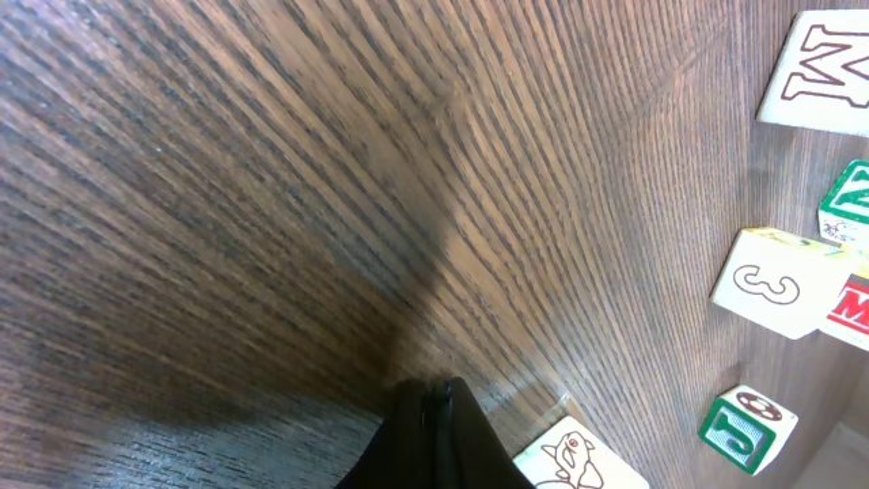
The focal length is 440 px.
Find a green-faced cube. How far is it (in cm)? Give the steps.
Location: (750, 425)
Edges: (727, 458), (765, 397)
Apparent size = √((765 - 727)² + (458 - 397)²) = 72 px
True size ≈ 3.9 cm
Distance from the camera = focal length · true size / apparent size = 440 · 3.9 / 72 = 23.8 cm
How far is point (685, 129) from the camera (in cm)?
11.6
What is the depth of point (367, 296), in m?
0.079
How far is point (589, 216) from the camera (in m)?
0.107
